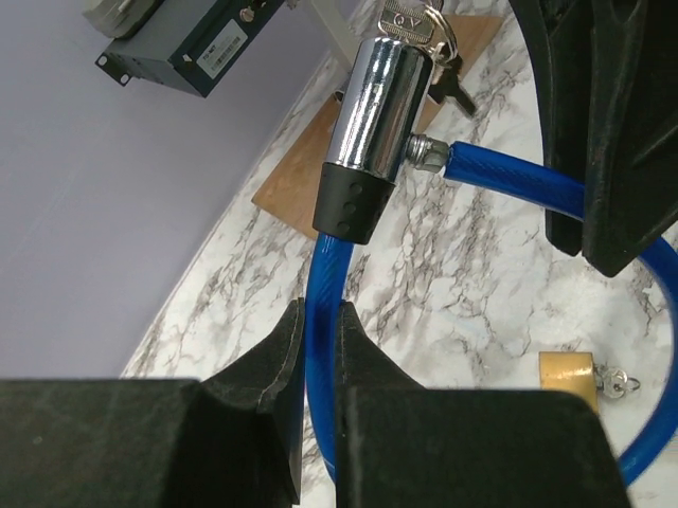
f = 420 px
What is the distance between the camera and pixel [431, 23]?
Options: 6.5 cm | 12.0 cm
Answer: 12.0 cm
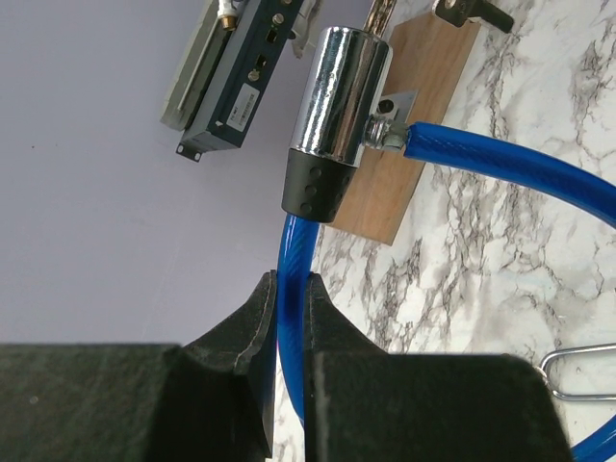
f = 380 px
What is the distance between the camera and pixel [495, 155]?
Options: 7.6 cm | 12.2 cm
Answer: 12.2 cm
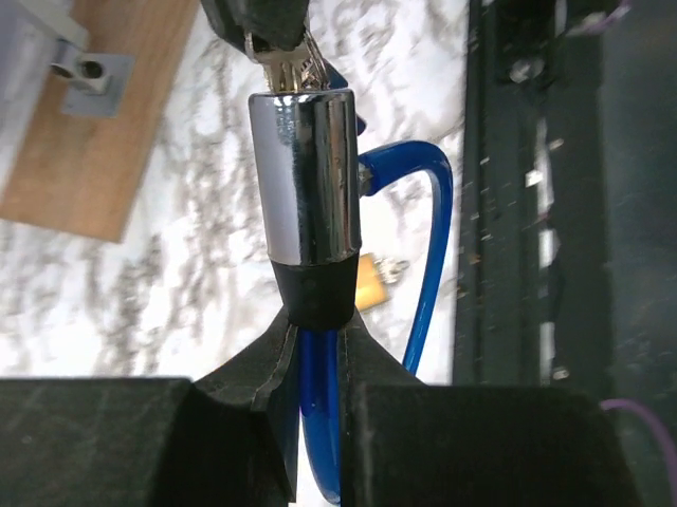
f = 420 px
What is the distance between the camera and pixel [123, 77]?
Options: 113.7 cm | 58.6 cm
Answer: 58.6 cm
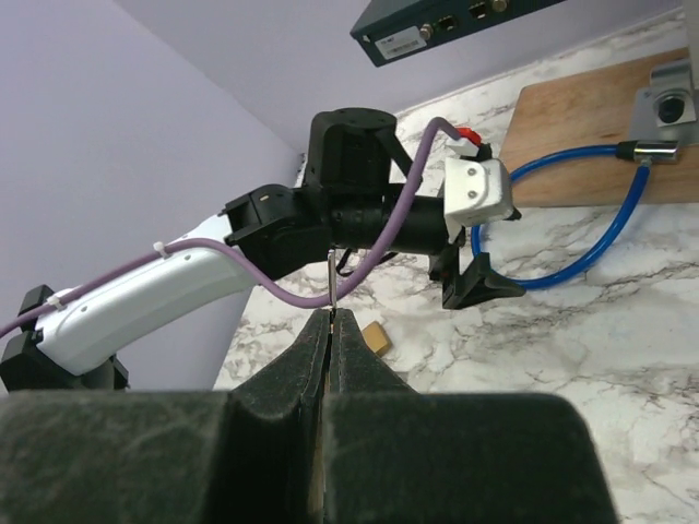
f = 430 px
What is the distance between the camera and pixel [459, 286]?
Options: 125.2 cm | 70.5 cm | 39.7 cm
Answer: 39.7 cm
